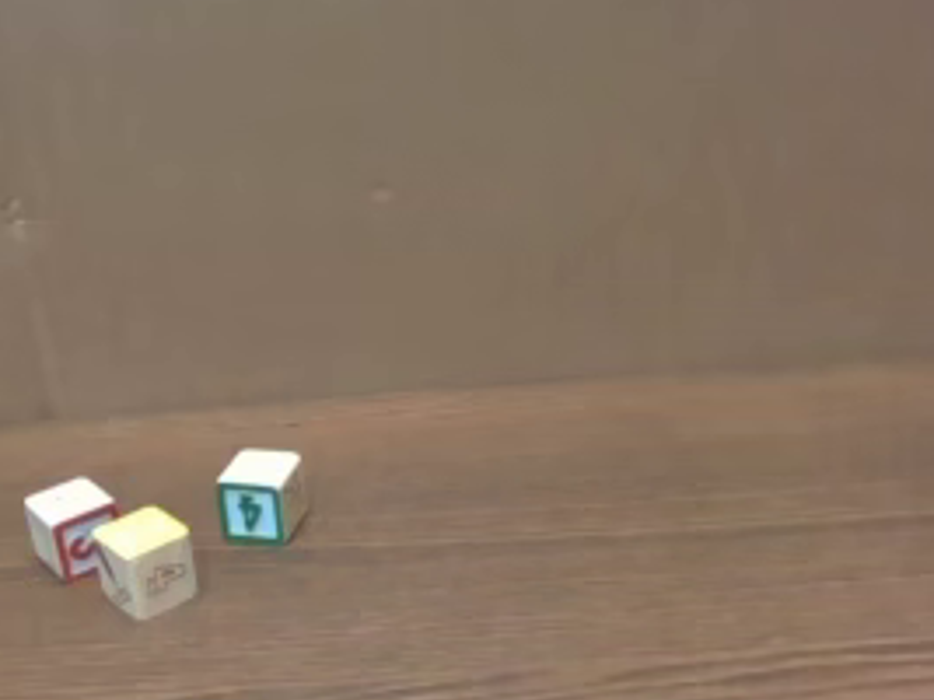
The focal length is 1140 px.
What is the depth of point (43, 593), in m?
0.479
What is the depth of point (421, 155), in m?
0.581
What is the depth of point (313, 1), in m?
0.547
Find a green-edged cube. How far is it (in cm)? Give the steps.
Location: (264, 481)
Endpoints: (262, 453), (262, 544)
Apparent span = 544 − 453 = 91 px
Actual span ≈ 4.0 cm
Distance = focal length × actual span / apparent span = 1140 × 4.0 / 91 = 50.1 cm
